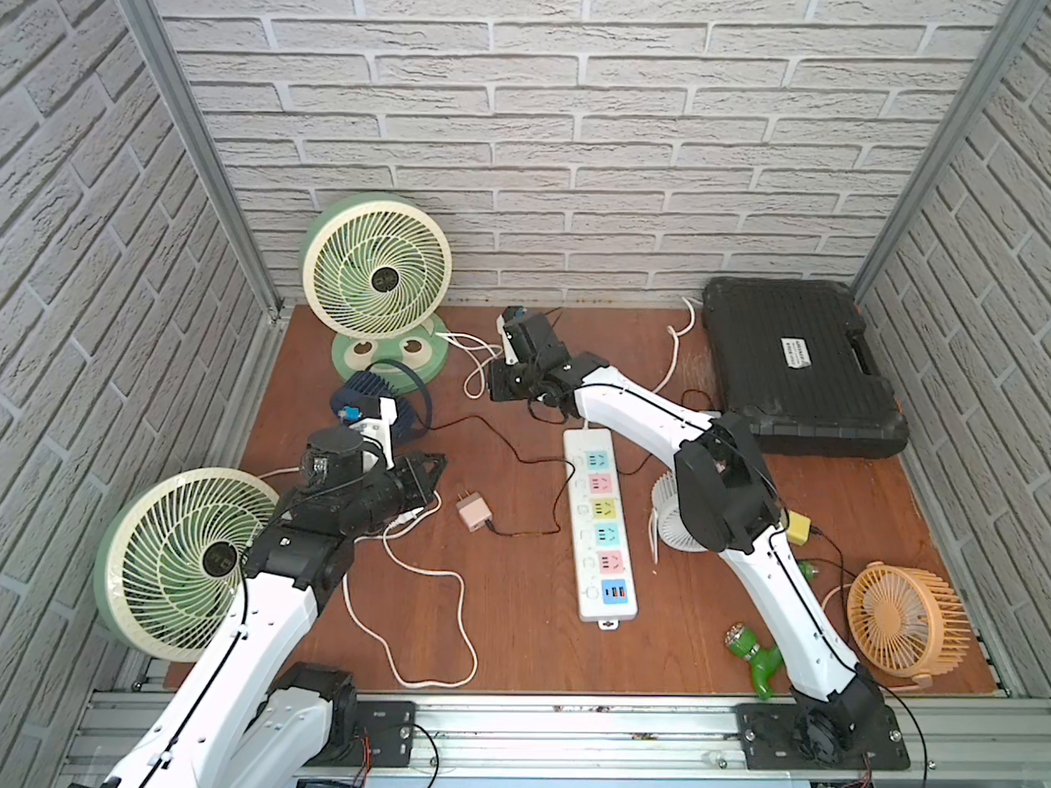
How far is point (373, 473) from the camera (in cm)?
69.1
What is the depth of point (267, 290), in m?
1.21
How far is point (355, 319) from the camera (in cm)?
96.2
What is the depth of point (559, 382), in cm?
77.8
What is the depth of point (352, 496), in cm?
63.1
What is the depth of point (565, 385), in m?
0.77
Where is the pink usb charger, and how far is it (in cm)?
(473, 508), 92.7 cm
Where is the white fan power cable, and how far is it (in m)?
(469, 380), 1.107 m
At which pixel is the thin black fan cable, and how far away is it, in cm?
(456, 422), 101.4 cm
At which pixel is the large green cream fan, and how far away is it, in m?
(169, 559), 0.722 m
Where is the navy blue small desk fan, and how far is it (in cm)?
(362, 391), 93.6 cm
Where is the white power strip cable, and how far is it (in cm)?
(682, 333), 118.2 cm
